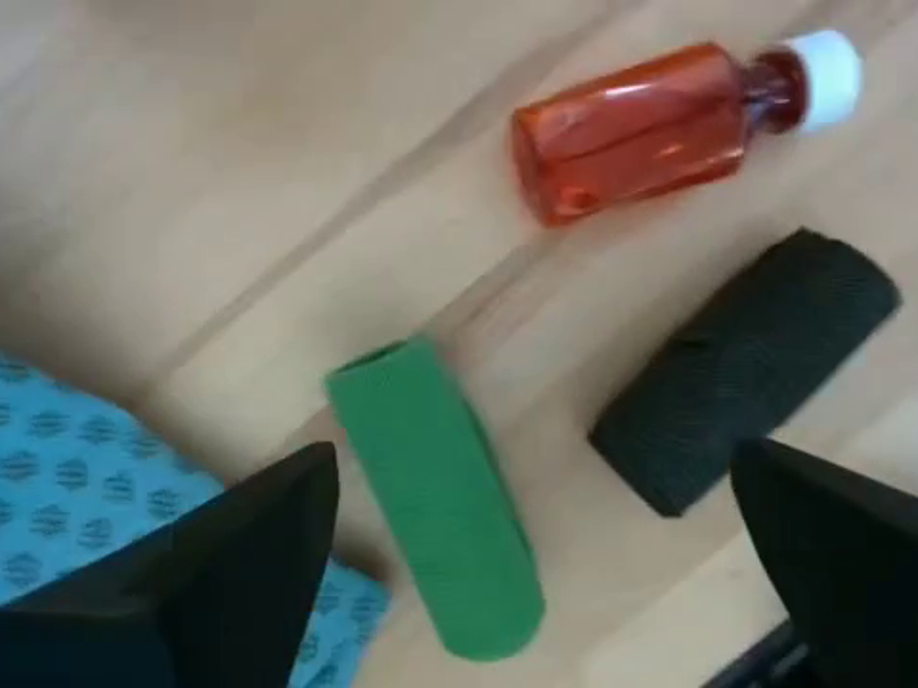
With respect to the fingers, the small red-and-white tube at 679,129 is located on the right.
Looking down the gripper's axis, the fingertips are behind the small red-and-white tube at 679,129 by 9.5 cm.
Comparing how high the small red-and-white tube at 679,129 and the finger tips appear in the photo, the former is higher.
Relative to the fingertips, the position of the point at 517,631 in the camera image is lower.
